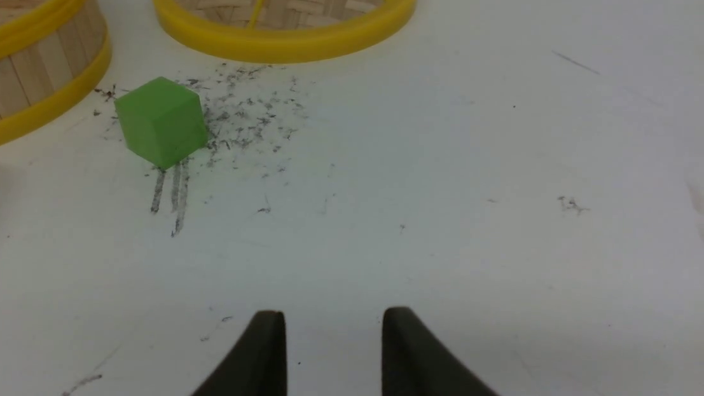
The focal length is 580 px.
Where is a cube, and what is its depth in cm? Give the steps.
Position in the image: (162, 120)
Opposite edges: (144, 84), (183, 159)
Size in pixels = √((183 − 144)² + (159 − 84)²) = 85 px
Physical size ≈ 4.8 cm
Distance from the camera = focal length × physical size ÷ size in pixels = 580 × 4.8 ÷ 85 = 32.8 cm
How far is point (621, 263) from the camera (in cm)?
27.1
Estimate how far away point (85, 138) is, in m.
0.361
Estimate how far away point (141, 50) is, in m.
0.440
